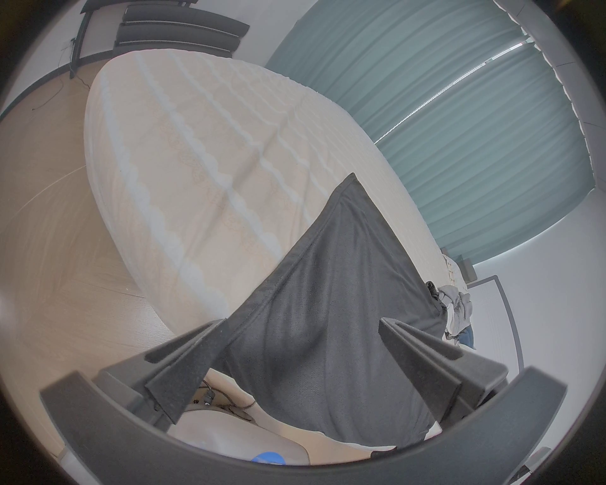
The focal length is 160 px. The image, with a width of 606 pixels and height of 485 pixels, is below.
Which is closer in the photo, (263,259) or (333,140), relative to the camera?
(263,259)

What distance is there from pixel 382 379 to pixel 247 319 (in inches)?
8.47

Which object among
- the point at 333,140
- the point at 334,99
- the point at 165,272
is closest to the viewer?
the point at 165,272

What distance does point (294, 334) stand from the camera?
0.13 m

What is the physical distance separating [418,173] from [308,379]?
1.74 metres

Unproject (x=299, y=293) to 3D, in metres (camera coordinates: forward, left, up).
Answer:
(0.152, 0.003, -0.047)

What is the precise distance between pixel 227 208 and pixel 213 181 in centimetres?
3.2

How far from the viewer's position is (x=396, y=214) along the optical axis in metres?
0.51

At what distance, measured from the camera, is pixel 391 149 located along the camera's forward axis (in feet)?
4.17

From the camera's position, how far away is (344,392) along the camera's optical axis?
13.6 centimetres

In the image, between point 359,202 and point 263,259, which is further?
point 359,202

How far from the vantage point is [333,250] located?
8.10 inches

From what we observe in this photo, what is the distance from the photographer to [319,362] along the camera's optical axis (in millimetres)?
135

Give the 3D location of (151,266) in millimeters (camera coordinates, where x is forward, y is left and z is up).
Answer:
(101, 119, -18)

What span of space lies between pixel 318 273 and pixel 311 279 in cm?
1.4

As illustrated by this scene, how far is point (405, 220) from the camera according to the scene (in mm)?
563

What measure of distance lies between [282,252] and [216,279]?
0.07m

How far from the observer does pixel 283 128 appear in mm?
269

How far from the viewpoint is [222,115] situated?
0.18 m

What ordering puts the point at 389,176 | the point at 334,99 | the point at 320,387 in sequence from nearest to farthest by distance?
the point at 320,387 < the point at 389,176 < the point at 334,99

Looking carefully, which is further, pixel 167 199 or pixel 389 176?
pixel 389 176

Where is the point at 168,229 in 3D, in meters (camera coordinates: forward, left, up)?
(0.106, 0.104, 0.011)

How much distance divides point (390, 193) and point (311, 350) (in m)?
0.62
